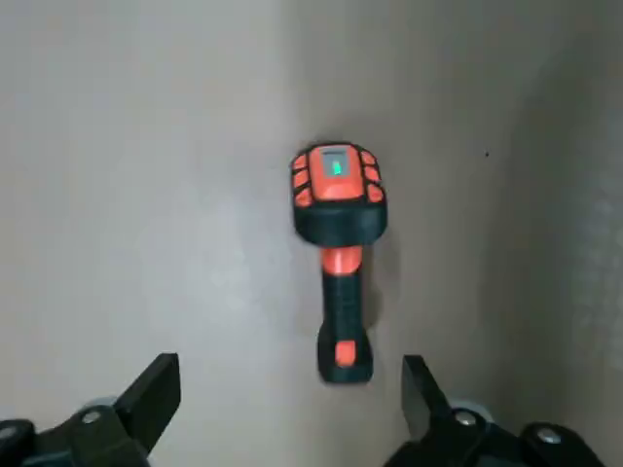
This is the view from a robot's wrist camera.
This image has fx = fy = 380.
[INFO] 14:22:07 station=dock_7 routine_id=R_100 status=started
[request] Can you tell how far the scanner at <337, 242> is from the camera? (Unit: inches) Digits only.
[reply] 10.4
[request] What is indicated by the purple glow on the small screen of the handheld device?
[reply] The glow is green, not purple.
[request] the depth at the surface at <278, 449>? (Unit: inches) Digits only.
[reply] 16.4
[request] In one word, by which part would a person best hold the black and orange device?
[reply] Handle
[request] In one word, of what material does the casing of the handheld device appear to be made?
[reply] Plastic
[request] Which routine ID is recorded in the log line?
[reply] R_100
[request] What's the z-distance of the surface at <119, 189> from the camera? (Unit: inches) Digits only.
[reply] 13.5
